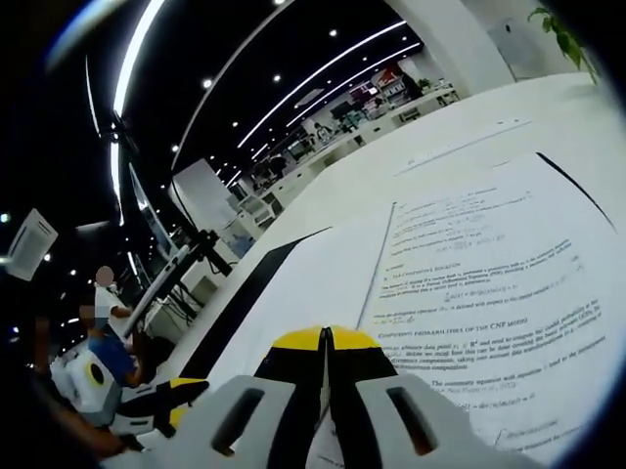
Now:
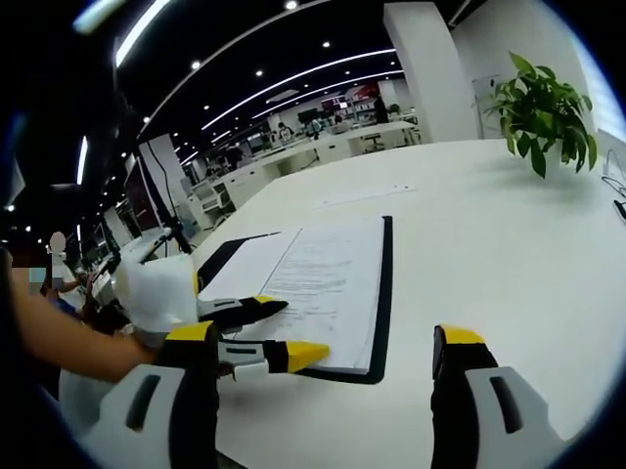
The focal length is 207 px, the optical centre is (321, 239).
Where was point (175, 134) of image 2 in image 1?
[211, 157]
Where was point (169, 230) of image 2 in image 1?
[187, 248]
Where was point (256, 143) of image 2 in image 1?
[297, 150]
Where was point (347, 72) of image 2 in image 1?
[365, 58]
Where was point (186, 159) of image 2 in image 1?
[230, 180]
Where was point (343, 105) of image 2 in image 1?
[373, 90]
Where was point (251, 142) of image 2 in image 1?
[292, 150]
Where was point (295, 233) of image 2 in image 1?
[388, 209]
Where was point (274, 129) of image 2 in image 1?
[311, 132]
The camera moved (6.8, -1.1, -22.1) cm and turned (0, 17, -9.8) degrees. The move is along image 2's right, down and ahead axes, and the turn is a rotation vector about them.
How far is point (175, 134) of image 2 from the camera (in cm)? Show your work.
Same point in image 1: (211, 157)
Lens distortion: too large to triangulate
Estimated depth ≈ 390.1 cm
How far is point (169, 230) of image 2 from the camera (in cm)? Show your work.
Same point in image 1: (187, 248)
Lens distortion: too large to triangulate
Estimated depth ≈ 49.9 cm
